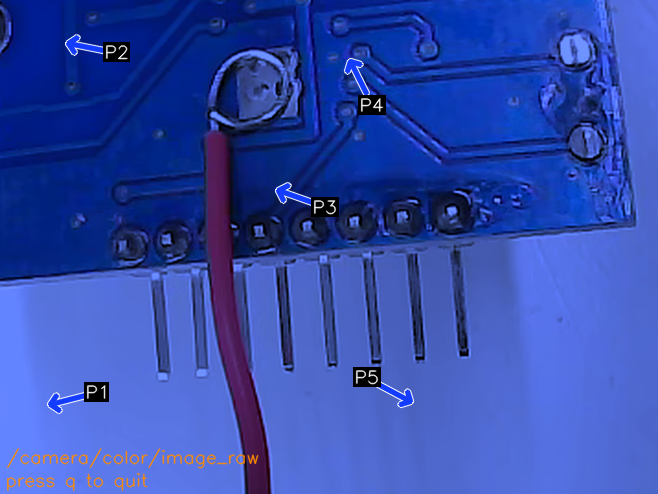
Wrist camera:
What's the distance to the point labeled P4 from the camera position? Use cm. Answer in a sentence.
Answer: From the look of it, the point labeled P4 is 14.3 cm from the camera.
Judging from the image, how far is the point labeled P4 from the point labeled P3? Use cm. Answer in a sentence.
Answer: Measured point to point, the point labeled P4 and the point labeled P3 are 1.7 cm apart.
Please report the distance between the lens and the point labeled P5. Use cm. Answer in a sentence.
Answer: The point labeled P5 lies at roughly 21.8 cm from the camera.
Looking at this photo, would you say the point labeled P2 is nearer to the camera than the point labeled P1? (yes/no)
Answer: yes
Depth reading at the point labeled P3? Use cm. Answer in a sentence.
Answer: The estimated depth of the point labeled P3 from the camera is 14.3 cm.
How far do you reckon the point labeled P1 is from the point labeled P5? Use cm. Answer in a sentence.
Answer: The Euclidean distance from the point labeled P1 to the point labeled P5 measures 6.6 cm.
